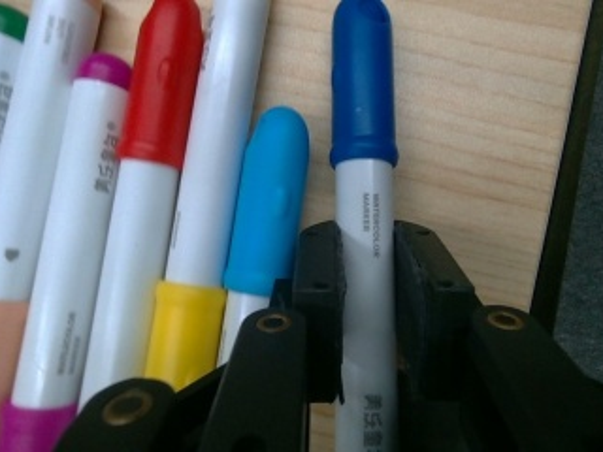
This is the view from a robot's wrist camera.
> Find which of the surface at (249, 98) and the blue-capped marker seen at (364, 189) lies farther from the camera.
surface at (249, 98)
> I want to know how far the surface at (338, 432) is from the camera. I need it in centimeters.
8.3
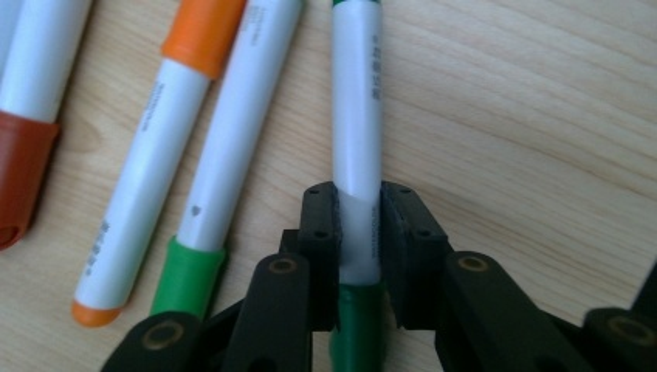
> Find which of the surface at (306, 202) and the surface at (493, 118) lies farther from the camera.
surface at (493, 118)
> I want to know how far the green-capped marker seen at (225, 155) is from the camera. I need it in centimeters.
9.9
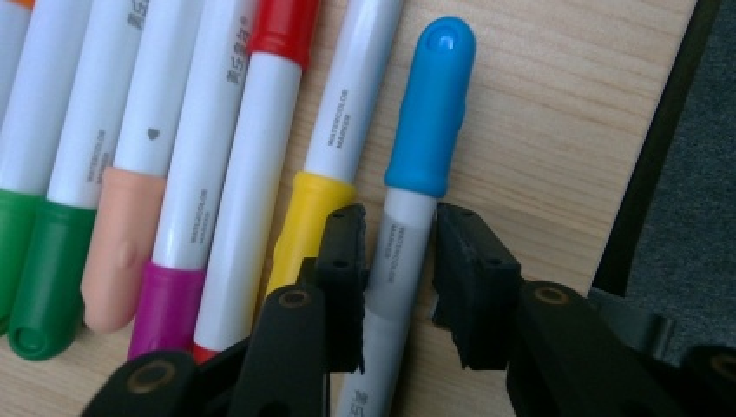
> I want to know how far the surface at (492, 165) is from the camera. I need it in centimeters.
11.2
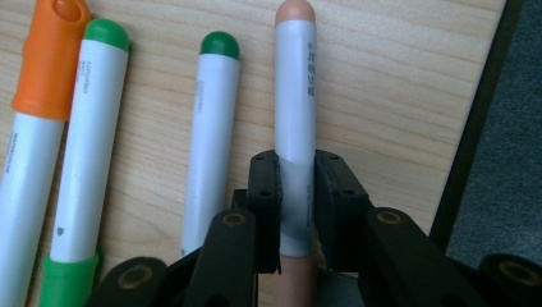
> I want to know how far the peach-capped marker seen at (294, 96) is from the camera. I need it in centimeters.
8.4
